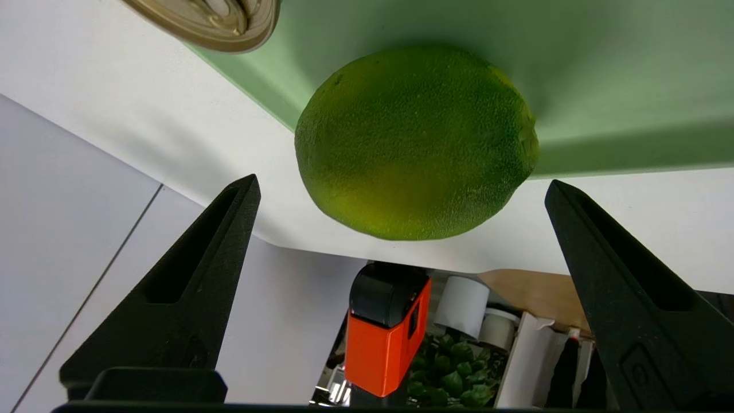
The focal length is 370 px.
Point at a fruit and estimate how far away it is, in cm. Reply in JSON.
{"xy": [416, 140], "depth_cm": 9.8}
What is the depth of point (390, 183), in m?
0.10
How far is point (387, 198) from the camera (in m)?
0.10
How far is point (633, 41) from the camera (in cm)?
9.7
